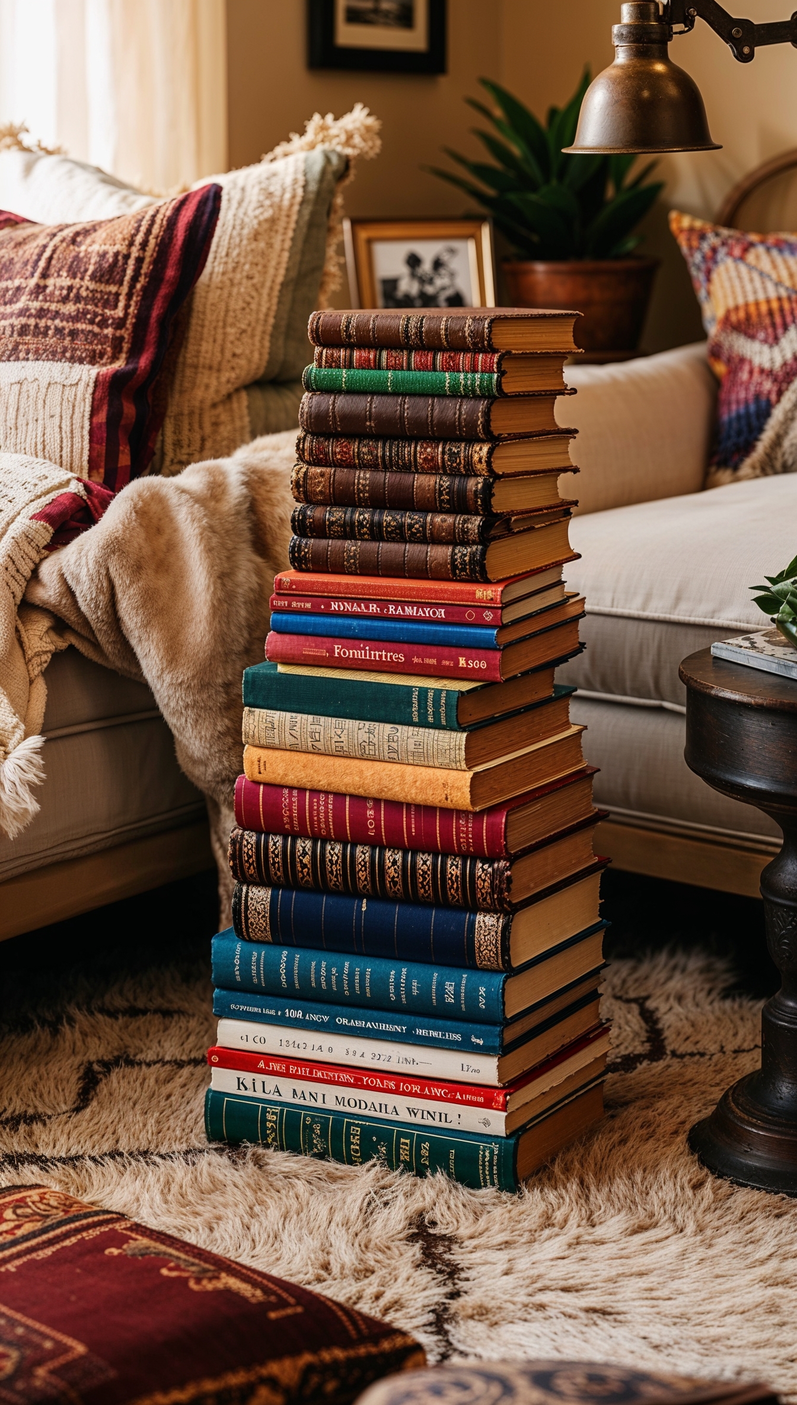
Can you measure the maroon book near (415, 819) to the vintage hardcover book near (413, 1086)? around 0.21 metres
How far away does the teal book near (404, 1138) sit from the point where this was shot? around 1.76 metres
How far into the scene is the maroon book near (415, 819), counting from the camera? around 1.74 metres
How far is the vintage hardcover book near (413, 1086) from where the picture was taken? around 1.76 metres
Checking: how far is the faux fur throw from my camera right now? around 1.95 metres
